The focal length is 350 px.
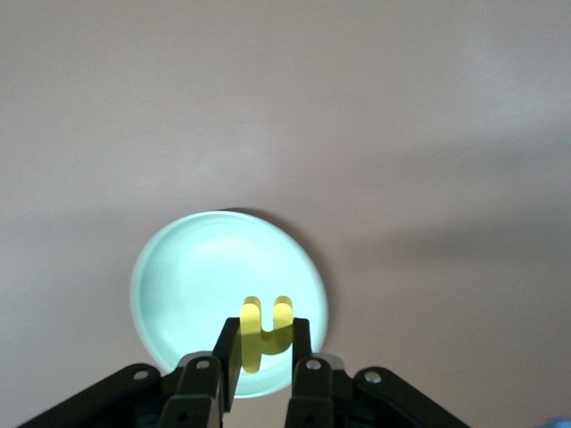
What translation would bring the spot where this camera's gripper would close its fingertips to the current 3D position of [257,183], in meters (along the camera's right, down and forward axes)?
(-0.021, -0.097, 0.183)

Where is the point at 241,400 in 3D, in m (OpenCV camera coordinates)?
(-0.054, 0.209, 0.392)

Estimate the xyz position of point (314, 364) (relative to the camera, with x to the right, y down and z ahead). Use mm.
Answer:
(9, 50, 118)

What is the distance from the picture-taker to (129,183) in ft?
1.21

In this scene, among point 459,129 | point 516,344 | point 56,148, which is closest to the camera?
point 459,129

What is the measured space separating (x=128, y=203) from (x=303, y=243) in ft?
0.64

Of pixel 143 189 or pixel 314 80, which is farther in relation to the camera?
pixel 143 189

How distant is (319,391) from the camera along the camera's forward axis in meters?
0.10

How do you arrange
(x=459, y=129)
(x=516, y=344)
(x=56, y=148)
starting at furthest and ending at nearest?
(x=56, y=148) → (x=516, y=344) → (x=459, y=129)

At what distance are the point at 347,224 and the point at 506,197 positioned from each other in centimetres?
14.6

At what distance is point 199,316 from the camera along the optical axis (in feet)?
1.24

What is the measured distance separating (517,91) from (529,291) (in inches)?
7.22

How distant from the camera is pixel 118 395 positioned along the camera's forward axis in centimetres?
9.8

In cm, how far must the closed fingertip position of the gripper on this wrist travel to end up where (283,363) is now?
21.5

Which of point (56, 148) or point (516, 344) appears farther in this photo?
point (56, 148)

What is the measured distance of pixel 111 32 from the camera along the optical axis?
0.35 meters

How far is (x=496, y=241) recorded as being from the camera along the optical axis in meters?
0.32

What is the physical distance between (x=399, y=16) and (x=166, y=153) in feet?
0.84

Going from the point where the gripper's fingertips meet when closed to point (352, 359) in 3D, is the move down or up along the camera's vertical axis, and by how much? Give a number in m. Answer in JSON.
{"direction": "down", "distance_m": 0.087}

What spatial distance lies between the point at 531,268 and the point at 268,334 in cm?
29.0

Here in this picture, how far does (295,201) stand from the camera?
0.34 m

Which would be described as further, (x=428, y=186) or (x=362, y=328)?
(x=362, y=328)

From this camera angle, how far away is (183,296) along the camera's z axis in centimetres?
37.6

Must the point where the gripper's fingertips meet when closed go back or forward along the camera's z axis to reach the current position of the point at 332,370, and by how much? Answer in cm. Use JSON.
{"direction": "back", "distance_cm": 4.7}

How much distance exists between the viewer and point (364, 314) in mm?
352

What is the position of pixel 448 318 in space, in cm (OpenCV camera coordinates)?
(15.8, 10.0, 33.9)

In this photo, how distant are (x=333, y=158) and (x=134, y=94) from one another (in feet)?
0.70
